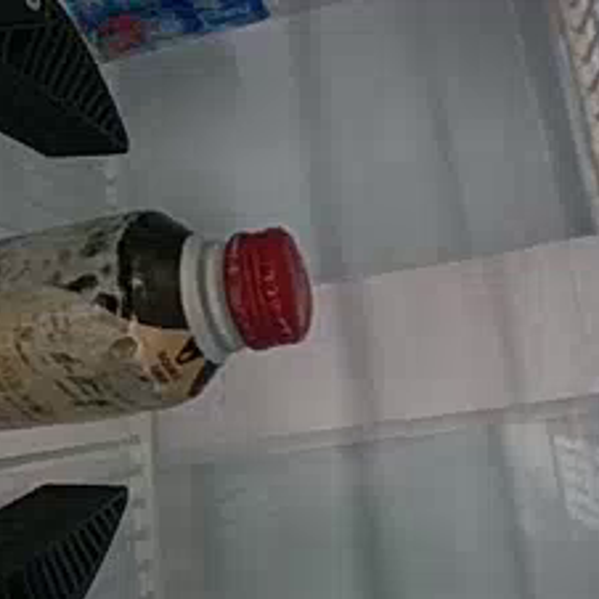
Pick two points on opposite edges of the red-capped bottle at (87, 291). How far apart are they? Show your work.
Real size ≈ 6.3 cm
Opposite edges: (76, 223), (108, 416)
Apparent size = √((108 − 76)² + (416 − 223)²) = 196 px
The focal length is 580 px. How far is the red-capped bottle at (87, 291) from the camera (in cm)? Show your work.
Distance from the camera = focal length × real size ÷ apparent size = 580 × 6.3 ÷ 196 = 18.6 cm
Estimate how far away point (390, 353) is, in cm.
31.8
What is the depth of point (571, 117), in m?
0.33
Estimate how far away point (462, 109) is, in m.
0.34
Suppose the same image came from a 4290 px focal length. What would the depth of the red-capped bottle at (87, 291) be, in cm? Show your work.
Distance from the camera = focal length × real size ÷ apparent size = 4290 × 6.3 ÷ 196 = 137.9 cm
